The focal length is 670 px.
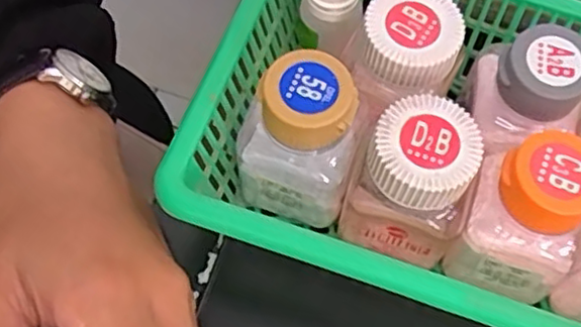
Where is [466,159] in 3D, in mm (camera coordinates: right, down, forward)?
(55, -1, 207)

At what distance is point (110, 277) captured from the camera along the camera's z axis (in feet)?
0.64

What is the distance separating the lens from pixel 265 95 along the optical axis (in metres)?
0.21

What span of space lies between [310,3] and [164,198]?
93mm

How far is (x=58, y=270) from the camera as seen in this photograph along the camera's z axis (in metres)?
0.20

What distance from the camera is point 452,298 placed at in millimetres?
206

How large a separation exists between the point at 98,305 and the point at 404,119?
10.7cm

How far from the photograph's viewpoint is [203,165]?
23.7 cm

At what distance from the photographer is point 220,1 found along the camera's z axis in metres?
0.80

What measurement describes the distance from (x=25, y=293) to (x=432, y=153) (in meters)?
0.13

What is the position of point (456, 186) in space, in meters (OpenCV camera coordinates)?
(0.051, 0.007, 0.205)

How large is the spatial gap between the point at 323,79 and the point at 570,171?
0.08 meters

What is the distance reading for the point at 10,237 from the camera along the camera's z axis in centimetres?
21.2

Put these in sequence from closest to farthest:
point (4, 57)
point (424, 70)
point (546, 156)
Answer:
point (546, 156), point (424, 70), point (4, 57)

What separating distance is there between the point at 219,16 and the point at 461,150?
660mm

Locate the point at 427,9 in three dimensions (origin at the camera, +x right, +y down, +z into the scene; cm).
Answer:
(4.8, -5.3, 22.9)

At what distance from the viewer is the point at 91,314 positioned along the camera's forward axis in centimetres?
18.5

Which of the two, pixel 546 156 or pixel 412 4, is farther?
pixel 412 4

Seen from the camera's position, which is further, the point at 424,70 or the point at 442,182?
the point at 424,70

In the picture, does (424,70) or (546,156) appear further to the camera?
(424,70)

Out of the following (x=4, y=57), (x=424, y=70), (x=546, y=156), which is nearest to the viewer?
(x=546, y=156)

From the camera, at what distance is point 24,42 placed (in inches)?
10.53

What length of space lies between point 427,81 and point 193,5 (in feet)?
2.04
